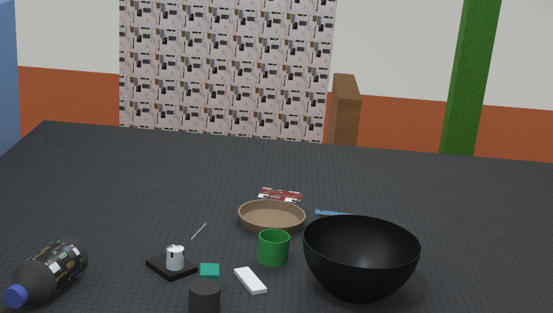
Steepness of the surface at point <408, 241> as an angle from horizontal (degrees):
81
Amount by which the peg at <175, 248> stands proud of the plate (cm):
3.2
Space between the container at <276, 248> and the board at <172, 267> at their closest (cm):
10.7
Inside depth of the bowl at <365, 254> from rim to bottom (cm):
8.0
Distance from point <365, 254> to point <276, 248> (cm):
15.0
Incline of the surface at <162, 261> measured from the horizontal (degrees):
0
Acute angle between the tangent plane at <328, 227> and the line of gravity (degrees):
11
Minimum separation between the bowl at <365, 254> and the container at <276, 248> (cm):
4.2
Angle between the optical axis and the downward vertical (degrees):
70
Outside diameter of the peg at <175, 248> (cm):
2.7
